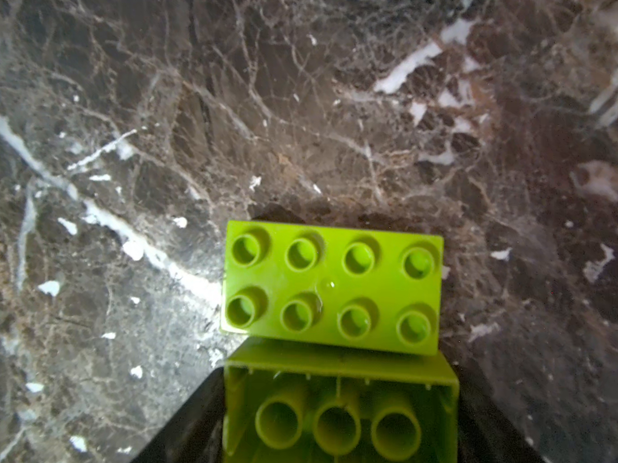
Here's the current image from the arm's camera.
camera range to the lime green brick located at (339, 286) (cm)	9
